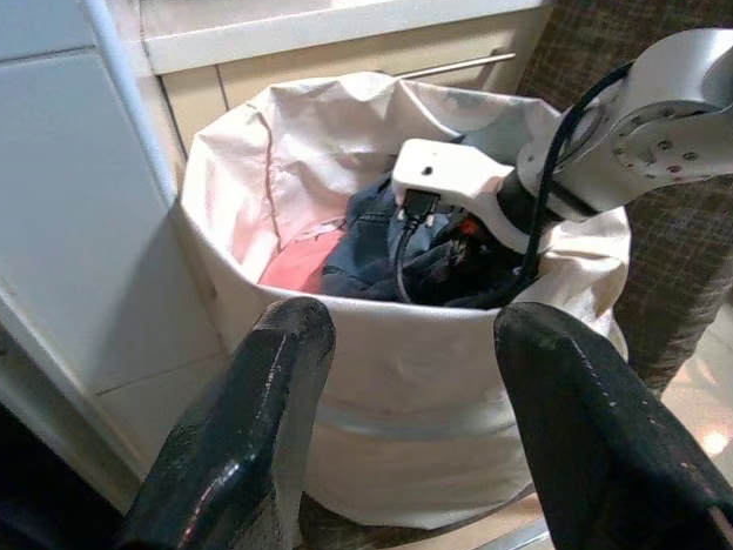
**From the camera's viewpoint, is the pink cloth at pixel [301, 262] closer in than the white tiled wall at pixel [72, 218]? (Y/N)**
N

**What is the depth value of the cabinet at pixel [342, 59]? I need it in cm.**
roughly 56.6 cm

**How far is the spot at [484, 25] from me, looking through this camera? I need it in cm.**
roughly 61.5 cm

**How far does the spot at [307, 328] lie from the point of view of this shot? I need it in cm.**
roughly 8.5 cm

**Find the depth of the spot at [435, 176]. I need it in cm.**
roughly 31.5 cm

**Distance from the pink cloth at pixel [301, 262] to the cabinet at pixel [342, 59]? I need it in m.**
roughly 0.257 m

